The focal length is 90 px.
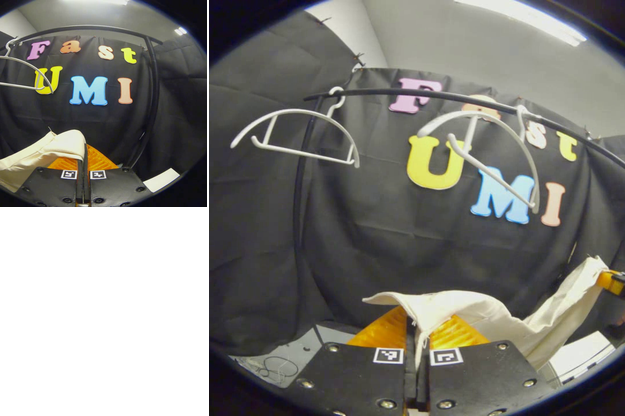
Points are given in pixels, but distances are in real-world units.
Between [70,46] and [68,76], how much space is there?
487mm

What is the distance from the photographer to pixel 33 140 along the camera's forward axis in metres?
0.705

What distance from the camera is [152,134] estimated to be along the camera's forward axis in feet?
2.692

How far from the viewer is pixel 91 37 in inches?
36.84

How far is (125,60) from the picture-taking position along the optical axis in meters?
0.987

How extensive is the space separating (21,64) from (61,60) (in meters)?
0.559

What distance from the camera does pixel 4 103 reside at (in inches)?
22.38

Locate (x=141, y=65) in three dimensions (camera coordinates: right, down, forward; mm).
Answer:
(511, -542, 1018)

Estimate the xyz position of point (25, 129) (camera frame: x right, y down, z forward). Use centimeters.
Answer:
(-82.0, 31.8, 68.1)

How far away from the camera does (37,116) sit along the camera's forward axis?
744mm

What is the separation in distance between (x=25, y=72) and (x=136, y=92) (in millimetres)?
1346

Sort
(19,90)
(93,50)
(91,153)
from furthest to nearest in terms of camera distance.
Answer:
(93,50) → (19,90) → (91,153)

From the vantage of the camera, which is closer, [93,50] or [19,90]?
[19,90]

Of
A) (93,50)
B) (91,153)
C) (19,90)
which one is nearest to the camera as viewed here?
(91,153)

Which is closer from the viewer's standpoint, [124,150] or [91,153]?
[91,153]

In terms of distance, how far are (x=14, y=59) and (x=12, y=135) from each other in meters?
1.076

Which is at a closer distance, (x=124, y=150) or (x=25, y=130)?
(x=25, y=130)

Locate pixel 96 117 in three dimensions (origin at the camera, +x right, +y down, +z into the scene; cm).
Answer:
(-6.7, 16.2, 92.7)

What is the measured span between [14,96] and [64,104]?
0.614 m

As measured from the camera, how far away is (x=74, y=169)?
0.067m

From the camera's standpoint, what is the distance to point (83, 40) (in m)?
0.916

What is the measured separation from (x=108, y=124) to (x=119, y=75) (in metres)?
0.623

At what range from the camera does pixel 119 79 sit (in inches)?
38.11
